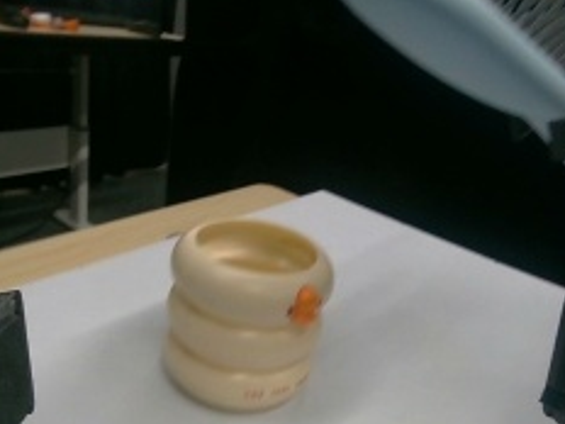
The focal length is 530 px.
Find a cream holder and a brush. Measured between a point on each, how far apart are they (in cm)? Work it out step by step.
Cream holder: pixel (254, 274), depth ≈ 29.7 cm
Brush: pixel (500, 37), depth ≈ 16.1 cm
Gap in the image plane ≈ 10.2 cm
Depth gap = 29.7 - 16.1 = 13.6 cm
Distance = √(gap in the image plane² + depth gap²) = √(10.2² + 13.6²) = 17.0 cm
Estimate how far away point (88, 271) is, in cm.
46.7
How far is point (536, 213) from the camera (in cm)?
118.6
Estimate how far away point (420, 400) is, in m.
0.382
